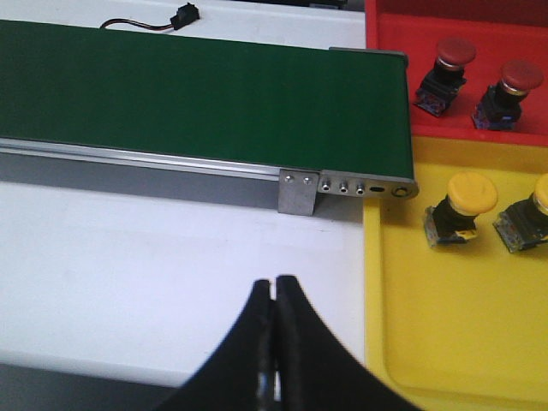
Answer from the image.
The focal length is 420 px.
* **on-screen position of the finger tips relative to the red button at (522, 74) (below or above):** below
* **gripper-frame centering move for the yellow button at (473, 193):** 15cm to the right, then 4cm down
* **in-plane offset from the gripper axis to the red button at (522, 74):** 23cm to the right, then 4cm up
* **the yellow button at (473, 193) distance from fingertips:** 26cm
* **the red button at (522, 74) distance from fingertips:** 39cm
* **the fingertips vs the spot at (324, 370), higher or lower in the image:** higher
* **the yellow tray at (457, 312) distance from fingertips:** 29cm
